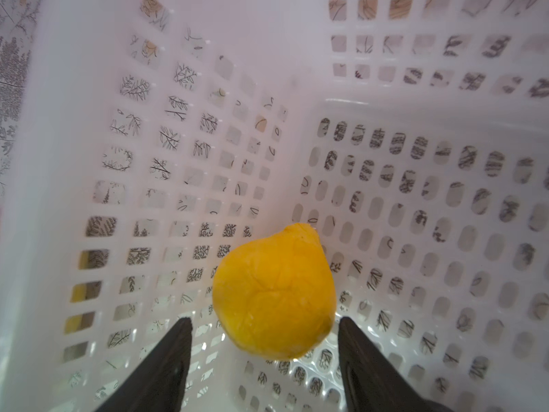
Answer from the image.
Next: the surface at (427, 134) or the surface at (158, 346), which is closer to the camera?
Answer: The surface at (158, 346).
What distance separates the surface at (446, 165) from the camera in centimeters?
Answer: 11.1 centimeters.
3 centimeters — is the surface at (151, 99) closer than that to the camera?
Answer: No.
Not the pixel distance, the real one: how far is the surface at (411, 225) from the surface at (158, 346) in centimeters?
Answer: 11.7 centimeters.
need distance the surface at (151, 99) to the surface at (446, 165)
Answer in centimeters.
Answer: 12.6 centimeters.
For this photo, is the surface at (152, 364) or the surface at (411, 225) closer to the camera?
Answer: The surface at (152, 364).
